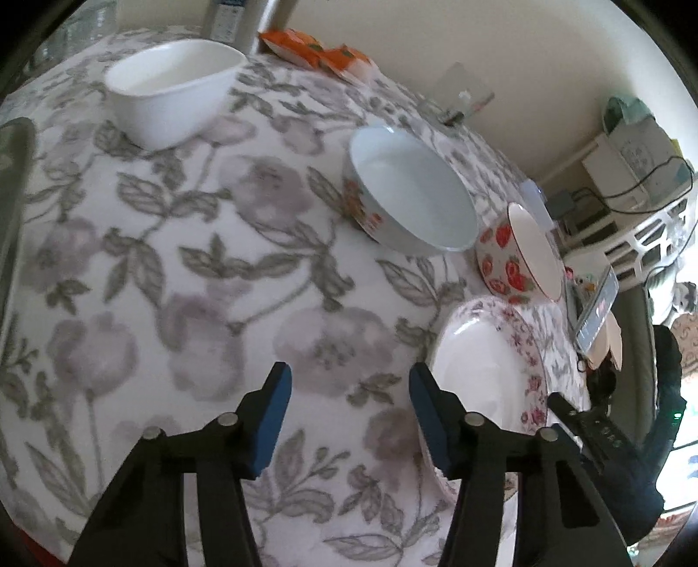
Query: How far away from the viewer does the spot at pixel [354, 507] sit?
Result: That's 13.0 cm.
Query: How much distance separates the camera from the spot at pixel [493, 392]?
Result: 20.7 cm, roughly.
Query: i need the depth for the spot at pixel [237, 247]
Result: Estimated at 15.3 cm.
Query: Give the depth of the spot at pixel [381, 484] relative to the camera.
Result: Roughly 14.2 cm from the viewpoint.
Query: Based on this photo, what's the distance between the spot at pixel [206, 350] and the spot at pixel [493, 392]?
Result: Close to 22.9 cm.
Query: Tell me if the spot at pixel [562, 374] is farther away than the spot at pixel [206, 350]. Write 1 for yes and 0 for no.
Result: 1
